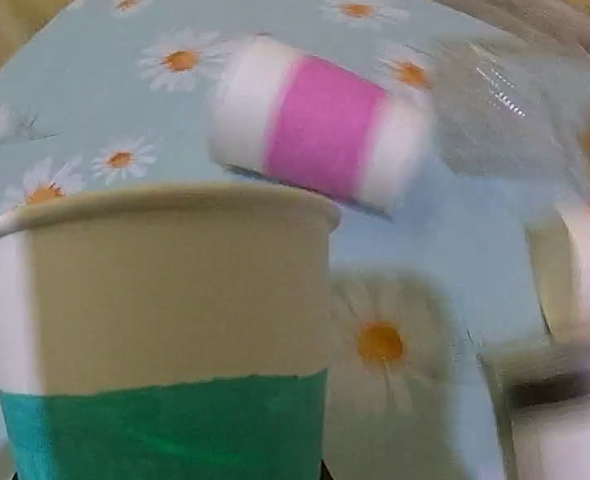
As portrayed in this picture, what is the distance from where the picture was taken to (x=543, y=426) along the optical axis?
0.146 metres

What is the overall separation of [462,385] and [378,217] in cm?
9.1

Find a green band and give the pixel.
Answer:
(162, 444)

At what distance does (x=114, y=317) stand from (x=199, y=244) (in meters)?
0.015

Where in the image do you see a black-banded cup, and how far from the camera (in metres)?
[581, 453], 0.138 metres

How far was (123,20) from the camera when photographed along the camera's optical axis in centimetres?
35.5

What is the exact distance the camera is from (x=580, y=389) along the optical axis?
5.66 inches

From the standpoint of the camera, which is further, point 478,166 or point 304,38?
point 304,38

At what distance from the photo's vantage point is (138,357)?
64 mm

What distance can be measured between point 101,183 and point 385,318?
0.563ft

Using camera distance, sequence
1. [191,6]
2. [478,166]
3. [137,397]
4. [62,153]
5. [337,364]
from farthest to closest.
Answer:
1. [191,6]
2. [62,153]
3. [478,166]
4. [337,364]
5. [137,397]

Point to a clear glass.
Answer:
[490,120]

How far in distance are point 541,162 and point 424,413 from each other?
5.91 inches

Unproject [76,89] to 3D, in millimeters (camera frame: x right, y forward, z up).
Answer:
(-144, 318, 110)

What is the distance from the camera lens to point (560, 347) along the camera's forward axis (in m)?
0.153

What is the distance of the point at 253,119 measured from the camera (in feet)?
0.708

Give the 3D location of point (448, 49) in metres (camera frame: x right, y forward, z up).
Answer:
(0.082, 0.239, 0.098)

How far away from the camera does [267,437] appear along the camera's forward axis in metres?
0.073

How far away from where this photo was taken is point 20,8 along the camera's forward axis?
0.745 meters

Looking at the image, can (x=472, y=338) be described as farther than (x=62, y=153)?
No
